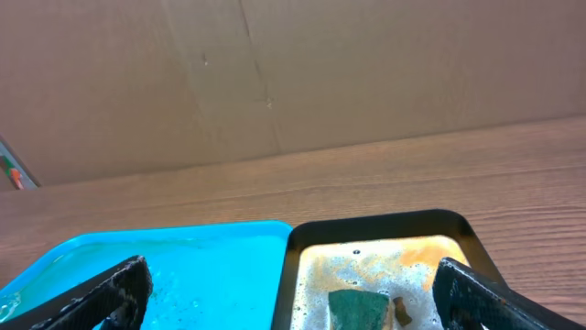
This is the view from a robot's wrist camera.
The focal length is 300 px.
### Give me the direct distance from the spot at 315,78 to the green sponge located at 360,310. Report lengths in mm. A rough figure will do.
427

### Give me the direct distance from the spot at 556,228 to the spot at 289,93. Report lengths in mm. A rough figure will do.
447

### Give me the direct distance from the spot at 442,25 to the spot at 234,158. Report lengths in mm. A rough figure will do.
478

